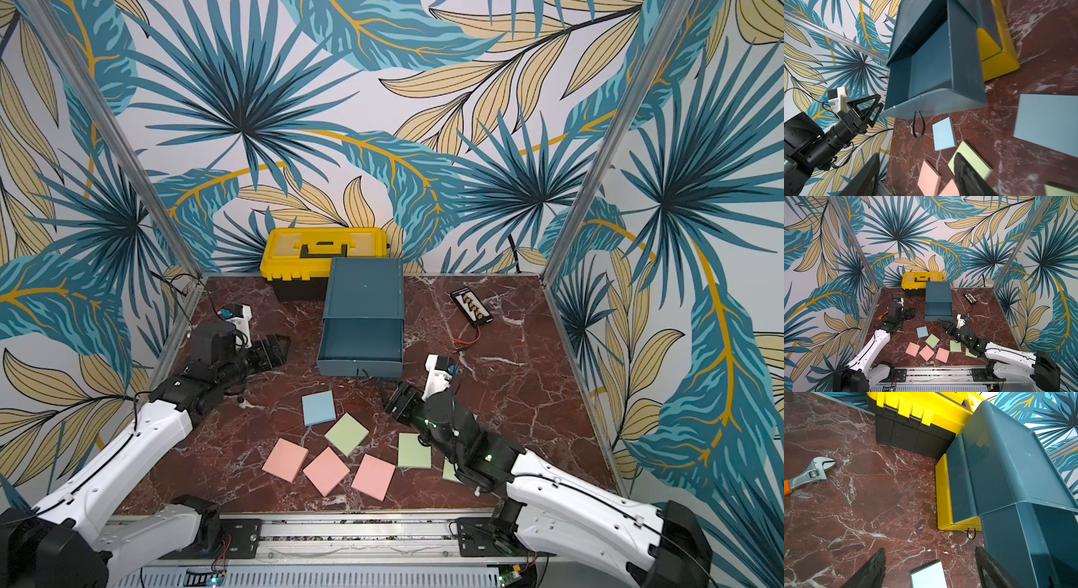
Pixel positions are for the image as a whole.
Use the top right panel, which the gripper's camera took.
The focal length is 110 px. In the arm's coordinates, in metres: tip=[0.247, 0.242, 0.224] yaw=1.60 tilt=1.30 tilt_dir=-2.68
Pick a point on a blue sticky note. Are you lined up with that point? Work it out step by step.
Blue sticky note: pixel (1047, 123)
Going straight down, the gripper lands at: (1025, 169)
Offset right in the image ≈ 0.058 m
Offset up in the image ≈ 0.055 m
Image right, in the arm's axes = (cos(yaw), sin(yaw)) = (cos(1.60), sin(1.60)) = (-0.029, 1.000)
Image up, in the arm's axes = (-sin(yaw), cos(yaw)) = (-1.000, -0.029)
Move = offset right × image right + offset up × image up = 0.058 × (-0.029, 1.000) + 0.055 × (-1.000, -0.029) = (-0.057, 0.056) m
Target = tip + move = (0.247, 0.242) + (-0.057, 0.056) = (0.190, 0.298) m
Distance to move = √((-0.057)² + 0.056²) = 0.080 m
Lined up (within 0.02 m)? 0.080 ≥ 0.02, so no
